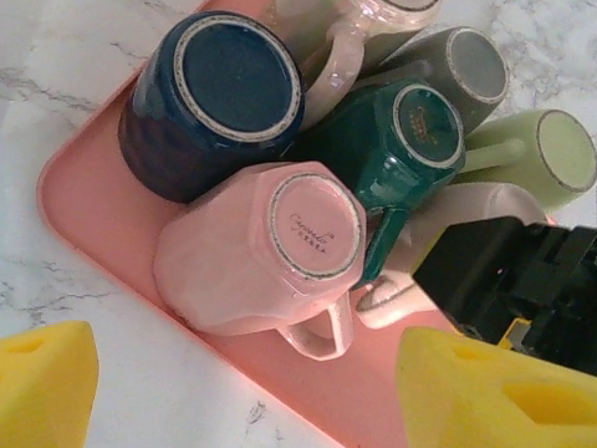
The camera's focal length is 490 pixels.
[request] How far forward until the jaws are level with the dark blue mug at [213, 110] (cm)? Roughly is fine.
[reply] 16 centimetres.
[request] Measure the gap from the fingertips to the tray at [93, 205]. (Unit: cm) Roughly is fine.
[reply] 21 centimetres.
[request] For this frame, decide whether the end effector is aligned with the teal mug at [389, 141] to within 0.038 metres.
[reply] Nope.
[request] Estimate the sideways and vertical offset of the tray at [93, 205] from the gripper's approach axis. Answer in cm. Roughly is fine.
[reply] Left by 9 centimetres; down by 7 centimetres.
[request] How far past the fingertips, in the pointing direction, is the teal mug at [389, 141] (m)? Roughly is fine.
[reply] 0.16 metres.
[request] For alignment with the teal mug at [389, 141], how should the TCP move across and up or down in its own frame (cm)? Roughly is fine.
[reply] Right by 7 centimetres; down by 2 centimetres.
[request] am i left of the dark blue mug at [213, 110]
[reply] Nope.
